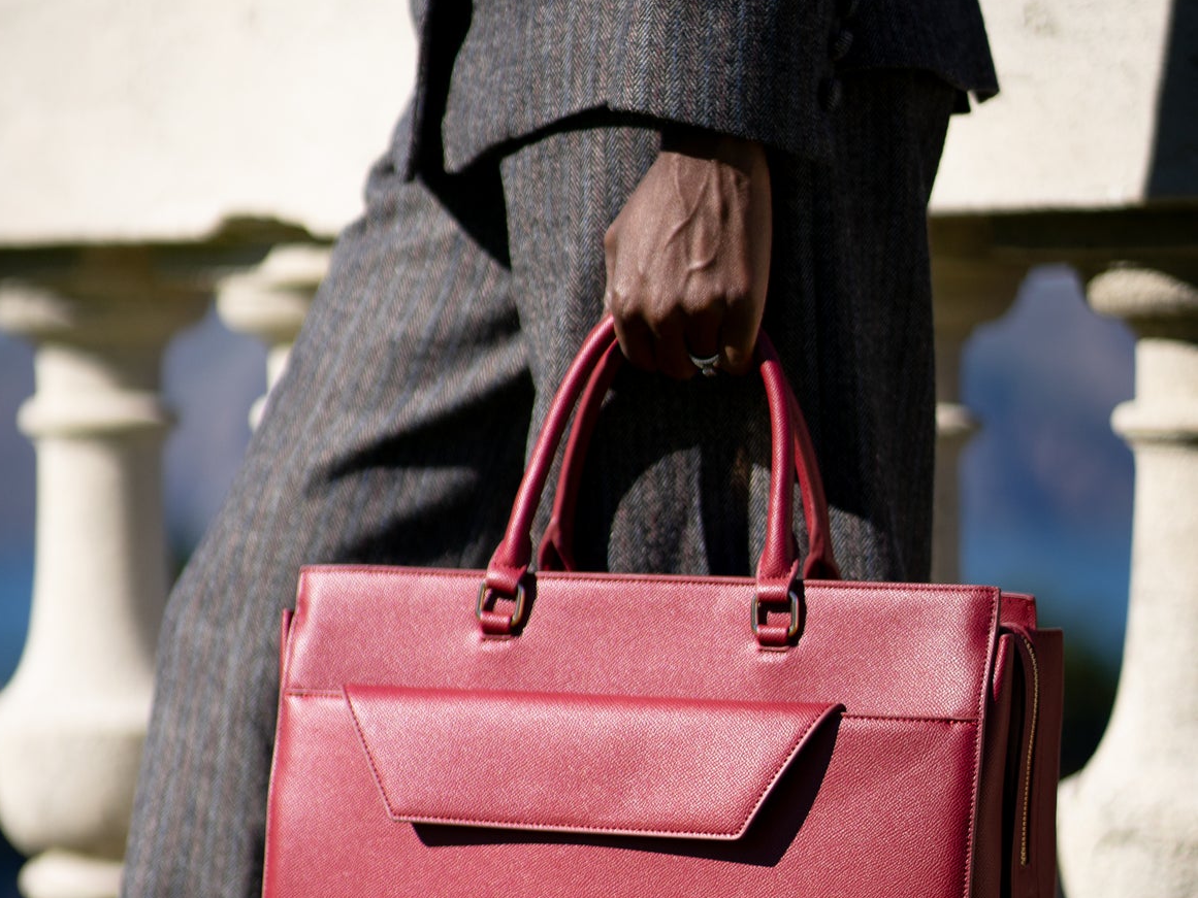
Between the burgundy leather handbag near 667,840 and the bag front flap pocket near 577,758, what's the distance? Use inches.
I'd say 2.3in.
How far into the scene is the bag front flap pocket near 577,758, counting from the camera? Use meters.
About 1.739m from the camera.
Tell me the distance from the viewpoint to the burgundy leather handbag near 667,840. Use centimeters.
Roughly 172.8cm from the viewpoint.
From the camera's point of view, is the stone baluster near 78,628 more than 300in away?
no
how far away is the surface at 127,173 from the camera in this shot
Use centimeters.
The surface at 127,173 sits about 251.1cm away.
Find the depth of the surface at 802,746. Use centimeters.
It's roughly 170.5cm from the lens.
